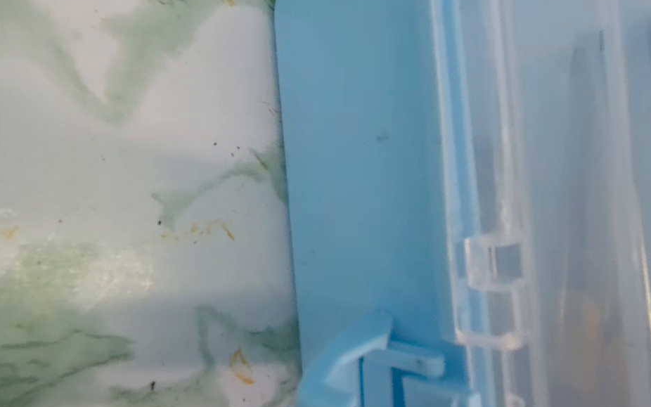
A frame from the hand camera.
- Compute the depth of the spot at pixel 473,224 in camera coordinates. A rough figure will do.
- 10 centimeters
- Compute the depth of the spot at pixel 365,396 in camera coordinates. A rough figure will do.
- 11 centimeters
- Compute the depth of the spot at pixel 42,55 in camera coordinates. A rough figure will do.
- 11 centimeters
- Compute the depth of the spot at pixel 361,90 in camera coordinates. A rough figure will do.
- 12 centimeters
